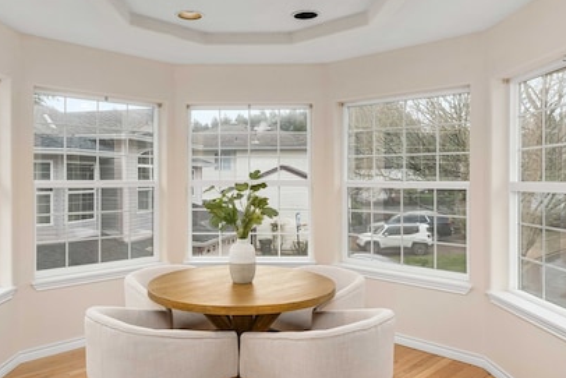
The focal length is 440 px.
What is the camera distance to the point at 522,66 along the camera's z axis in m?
2.88

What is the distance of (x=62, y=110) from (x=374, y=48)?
2522 millimetres

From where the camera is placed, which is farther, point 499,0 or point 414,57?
point 414,57

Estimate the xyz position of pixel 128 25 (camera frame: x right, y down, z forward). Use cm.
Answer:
(-101, -106, 281)

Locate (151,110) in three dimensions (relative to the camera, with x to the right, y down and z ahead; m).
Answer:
(-1.20, -0.70, 3.91)

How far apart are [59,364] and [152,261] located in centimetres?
111

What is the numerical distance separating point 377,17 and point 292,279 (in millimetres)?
1696

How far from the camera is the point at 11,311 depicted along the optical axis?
3.03 metres

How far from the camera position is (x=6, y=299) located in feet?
9.64

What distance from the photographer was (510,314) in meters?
3.01

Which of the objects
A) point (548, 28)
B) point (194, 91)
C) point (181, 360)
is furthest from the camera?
point (194, 91)

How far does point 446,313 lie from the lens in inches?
137

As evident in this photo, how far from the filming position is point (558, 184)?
2.70 meters

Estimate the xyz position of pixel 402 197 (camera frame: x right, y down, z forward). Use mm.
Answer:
(970, 68, 3751)

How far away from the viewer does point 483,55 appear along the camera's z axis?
327 centimetres

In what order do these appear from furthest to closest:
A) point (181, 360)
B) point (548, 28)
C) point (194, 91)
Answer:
point (194, 91), point (548, 28), point (181, 360)

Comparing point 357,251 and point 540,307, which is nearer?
point 540,307

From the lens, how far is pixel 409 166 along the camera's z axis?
3.72m

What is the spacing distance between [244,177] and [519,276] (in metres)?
2.26

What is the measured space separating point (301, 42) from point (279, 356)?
2285mm

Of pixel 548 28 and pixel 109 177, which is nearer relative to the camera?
pixel 548 28

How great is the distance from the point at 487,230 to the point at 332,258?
127 centimetres

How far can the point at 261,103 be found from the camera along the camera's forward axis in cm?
397
